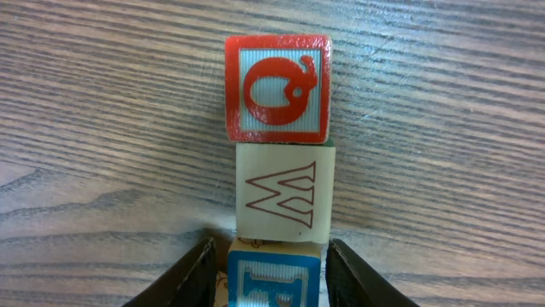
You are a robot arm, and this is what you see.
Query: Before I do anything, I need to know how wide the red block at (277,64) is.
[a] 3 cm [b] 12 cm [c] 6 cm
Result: a
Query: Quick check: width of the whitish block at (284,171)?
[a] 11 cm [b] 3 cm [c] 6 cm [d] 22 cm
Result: b
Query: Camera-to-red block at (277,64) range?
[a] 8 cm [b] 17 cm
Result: a
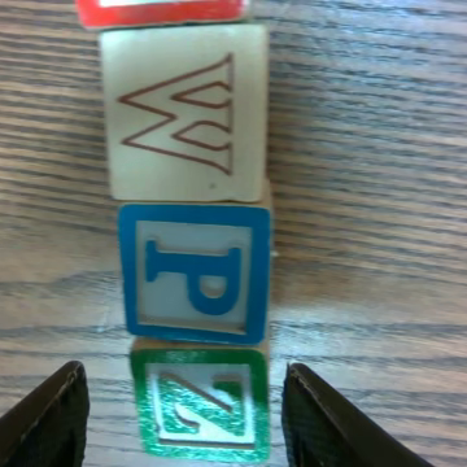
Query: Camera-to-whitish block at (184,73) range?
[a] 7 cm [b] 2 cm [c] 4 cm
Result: a
